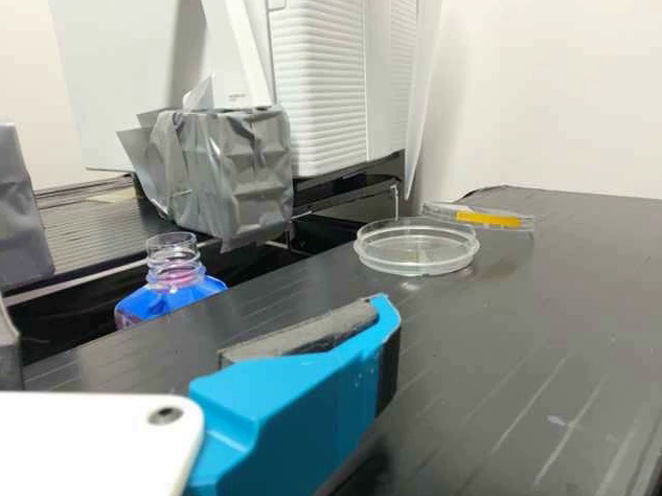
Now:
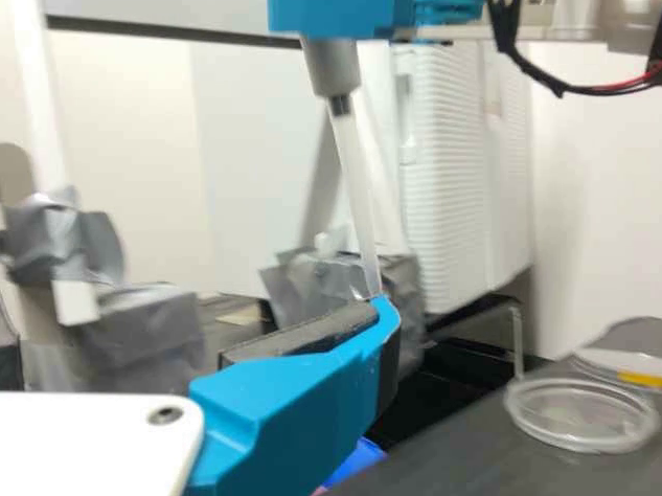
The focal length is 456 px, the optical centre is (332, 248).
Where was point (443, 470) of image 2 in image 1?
[281, 296]
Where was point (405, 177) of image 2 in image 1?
[272, 24]
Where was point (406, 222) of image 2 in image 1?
[275, 77]
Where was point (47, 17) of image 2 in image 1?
out of view
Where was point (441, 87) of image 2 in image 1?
out of view
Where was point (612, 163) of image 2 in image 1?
[493, 35]
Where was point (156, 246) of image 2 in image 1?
[15, 122]
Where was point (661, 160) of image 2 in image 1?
[536, 31]
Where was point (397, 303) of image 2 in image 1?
[263, 161]
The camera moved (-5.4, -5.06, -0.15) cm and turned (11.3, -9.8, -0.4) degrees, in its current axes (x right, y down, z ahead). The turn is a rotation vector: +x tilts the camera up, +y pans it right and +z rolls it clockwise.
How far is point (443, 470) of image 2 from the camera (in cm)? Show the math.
Same point in image 1: (281, 296)
Lens distortion: small
With the camera's turn undone = (281, 296) rotated by (-11.3, 9.8, 0.4) degrees = (358, 390)
Shift in x = 358 − 443 = -85 px
Pixels from centre = 358 − 332 = 26 px
Depth = (focal length × move right − pixels from centre × move ahead) ÷ shift = (456 × (-5.4) − 26 × (-0.15)) ÷ (-85) = (-2462.4 − (-3.9)) ÷ (-85) = -2458.5 ÷ (-85) = 28.9 cm
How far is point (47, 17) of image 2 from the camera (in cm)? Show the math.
Same point in image 1: out of view, so can't triangulate
Depth ≈ 33.8 cm
